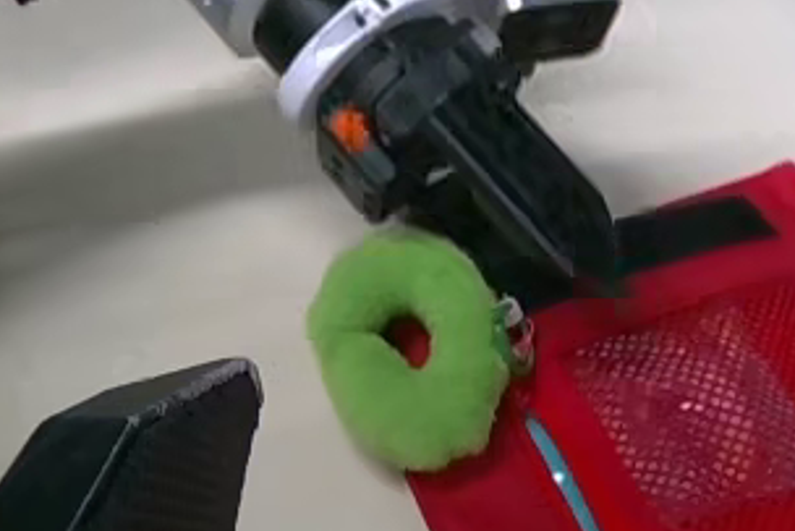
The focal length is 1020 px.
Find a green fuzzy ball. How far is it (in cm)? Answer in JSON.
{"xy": [417, 417], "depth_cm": 29.6}
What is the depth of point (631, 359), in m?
0.33
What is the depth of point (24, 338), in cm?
32.1
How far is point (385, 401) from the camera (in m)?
0.30
